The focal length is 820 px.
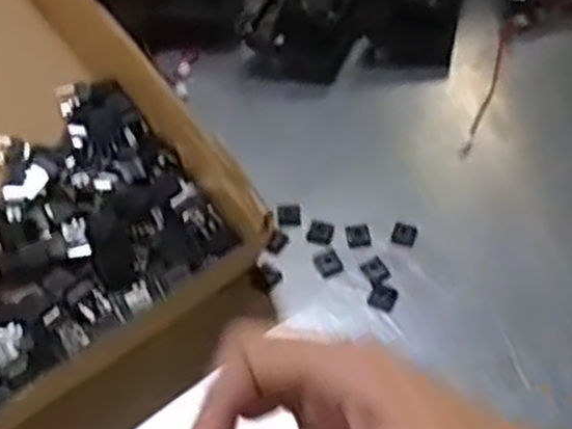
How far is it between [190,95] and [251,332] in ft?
0.981

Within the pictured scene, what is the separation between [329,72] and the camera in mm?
558

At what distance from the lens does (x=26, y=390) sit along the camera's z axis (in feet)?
1.260

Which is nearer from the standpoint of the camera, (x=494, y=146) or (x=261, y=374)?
(x=261, y=374)

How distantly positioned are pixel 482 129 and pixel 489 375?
0.571 ft

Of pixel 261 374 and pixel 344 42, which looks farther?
pixel 344 42

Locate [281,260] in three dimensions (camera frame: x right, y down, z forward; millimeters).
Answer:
(-2, 25, 450)

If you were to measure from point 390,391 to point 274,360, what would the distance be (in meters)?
0.039

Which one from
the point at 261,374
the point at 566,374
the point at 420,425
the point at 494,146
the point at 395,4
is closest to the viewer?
the point at 420,425

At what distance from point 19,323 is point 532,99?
34.5cm

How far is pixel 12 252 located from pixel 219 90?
0.619 ft

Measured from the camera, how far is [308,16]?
56.0 centimetres

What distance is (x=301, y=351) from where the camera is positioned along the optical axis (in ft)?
0.867

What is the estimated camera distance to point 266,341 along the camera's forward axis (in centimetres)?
26.7

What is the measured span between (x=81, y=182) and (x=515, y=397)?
0.242 meters

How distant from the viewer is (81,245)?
413mm

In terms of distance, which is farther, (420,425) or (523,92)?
(523,92)

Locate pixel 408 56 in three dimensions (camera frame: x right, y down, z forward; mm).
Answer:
(86, -110, 559)

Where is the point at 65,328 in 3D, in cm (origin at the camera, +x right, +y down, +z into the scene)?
(-10.1, 5.3, 39.4)

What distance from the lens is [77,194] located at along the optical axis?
0.428 meters

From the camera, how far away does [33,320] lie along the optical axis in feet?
1.304

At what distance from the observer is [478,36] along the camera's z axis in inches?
22.69

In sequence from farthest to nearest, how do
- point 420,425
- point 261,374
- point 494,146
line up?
point 494,146 → point 261,374 → point 420,425
